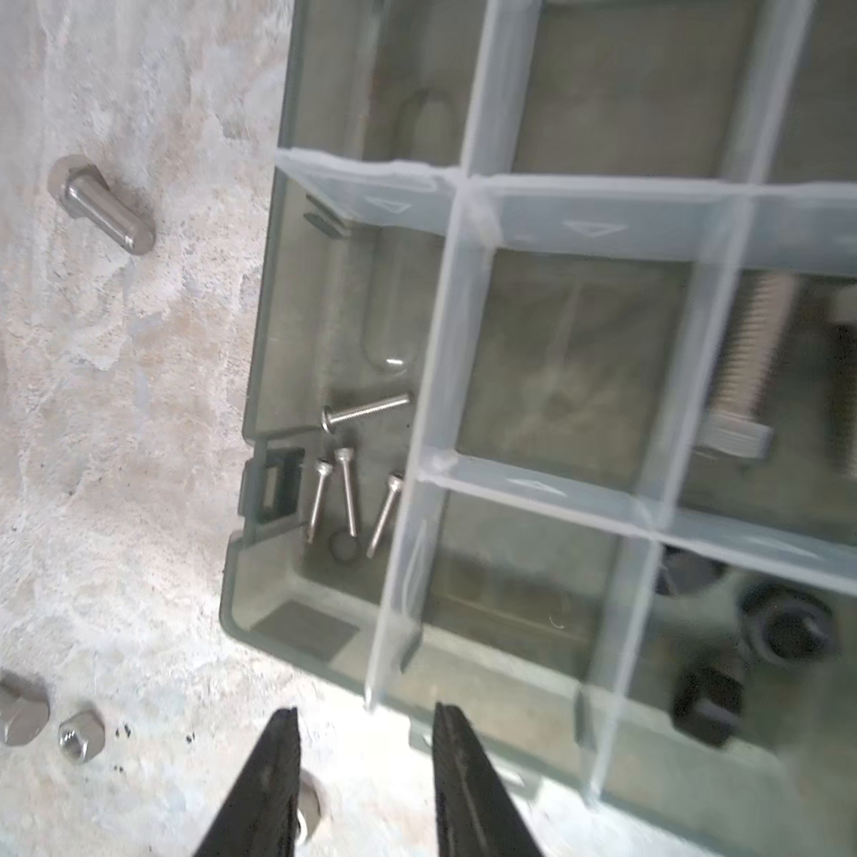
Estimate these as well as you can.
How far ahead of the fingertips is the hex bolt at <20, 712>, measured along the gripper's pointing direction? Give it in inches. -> 5.5
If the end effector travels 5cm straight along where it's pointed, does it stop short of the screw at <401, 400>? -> Yes.
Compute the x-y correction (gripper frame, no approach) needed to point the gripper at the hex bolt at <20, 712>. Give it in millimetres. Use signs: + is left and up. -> (+209, -173)
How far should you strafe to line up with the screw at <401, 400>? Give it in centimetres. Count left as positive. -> -1.6
